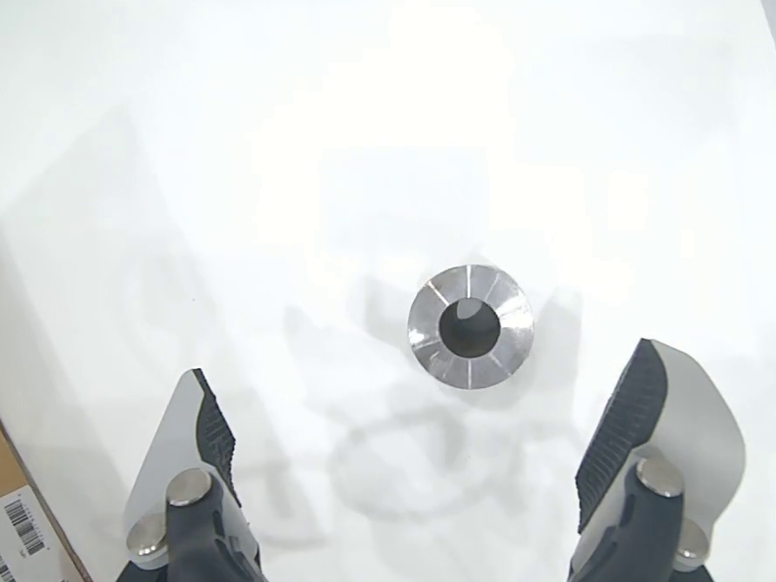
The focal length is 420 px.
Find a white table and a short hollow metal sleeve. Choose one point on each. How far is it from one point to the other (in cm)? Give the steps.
White table: at (413, 86), depth ≈ 16.0 cm
Short hollow metal sleeve: at (468, 324), depth ≈ 12.8 cm
Offset in the image plane ≈ 9.5 cm
Depth offset = 16.0 - 12.8 = 3.2 cm
Distance = sqrt(offset in the image plane^2 + depth offset^2) = sqrt(9.5^2 + 3.2^2) = 10.0 cm
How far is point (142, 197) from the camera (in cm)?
18.8
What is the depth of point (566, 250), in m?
0.164
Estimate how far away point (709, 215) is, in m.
0.153
